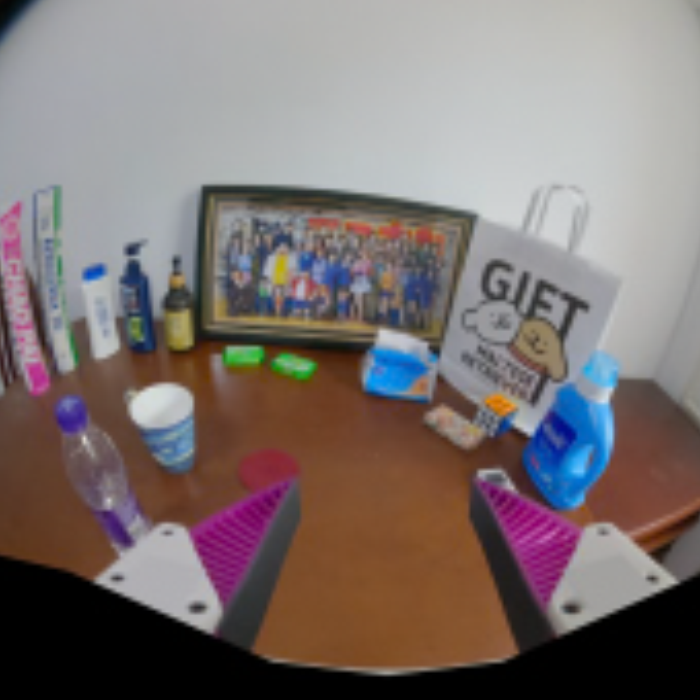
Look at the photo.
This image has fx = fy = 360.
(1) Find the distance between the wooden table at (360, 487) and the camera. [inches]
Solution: 19.1 inches
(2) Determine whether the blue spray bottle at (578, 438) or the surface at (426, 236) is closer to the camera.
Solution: the blue spray bottle at (578, 438)
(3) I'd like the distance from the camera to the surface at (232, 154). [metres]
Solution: 0.680 metres
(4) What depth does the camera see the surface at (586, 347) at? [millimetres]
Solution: 482 millimetres
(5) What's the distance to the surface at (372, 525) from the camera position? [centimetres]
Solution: 43.1 centimetres
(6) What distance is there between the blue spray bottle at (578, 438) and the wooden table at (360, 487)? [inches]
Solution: 12.7 inches
